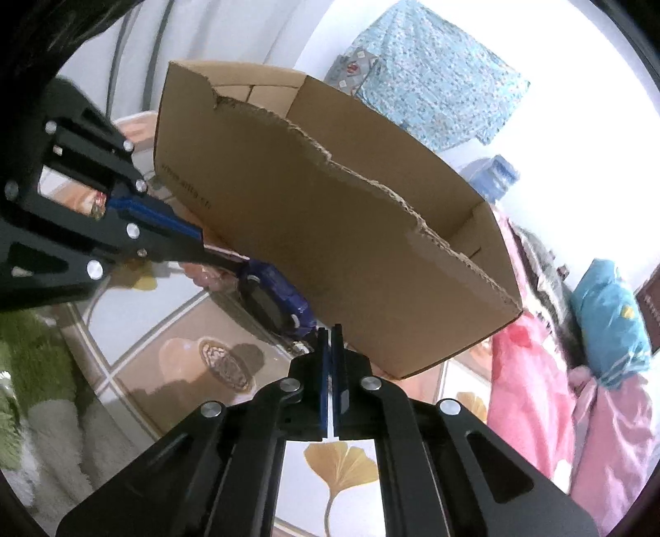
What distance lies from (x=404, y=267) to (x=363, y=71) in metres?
2.025

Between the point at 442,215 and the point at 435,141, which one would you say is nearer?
the point at 442,215

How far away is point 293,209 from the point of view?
0.478ft

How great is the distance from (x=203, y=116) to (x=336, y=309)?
0.170 meters

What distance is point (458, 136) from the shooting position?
5.141 feet

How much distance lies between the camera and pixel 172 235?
4.85 inches

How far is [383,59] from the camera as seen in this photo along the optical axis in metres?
1.446

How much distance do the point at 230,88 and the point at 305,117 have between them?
0.151 metres

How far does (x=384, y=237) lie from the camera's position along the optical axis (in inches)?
5.07

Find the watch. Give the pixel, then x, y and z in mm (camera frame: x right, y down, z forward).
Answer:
(274, 301), at (-32, 17, 152)

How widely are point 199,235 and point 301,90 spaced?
0.297 meters

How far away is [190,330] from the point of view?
0.142m

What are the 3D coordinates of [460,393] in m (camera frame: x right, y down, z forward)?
(0.127, 0.114, 0.199)

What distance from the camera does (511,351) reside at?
0.260 metres

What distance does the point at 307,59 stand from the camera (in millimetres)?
1300

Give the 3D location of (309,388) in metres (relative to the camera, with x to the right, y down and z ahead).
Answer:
(-0.006, 0.040, 0.082)

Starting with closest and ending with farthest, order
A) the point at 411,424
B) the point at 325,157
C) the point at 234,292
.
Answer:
the point at 411,424, the point at 325,157, the point at 234,292

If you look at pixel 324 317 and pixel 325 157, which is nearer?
pixel 325 157
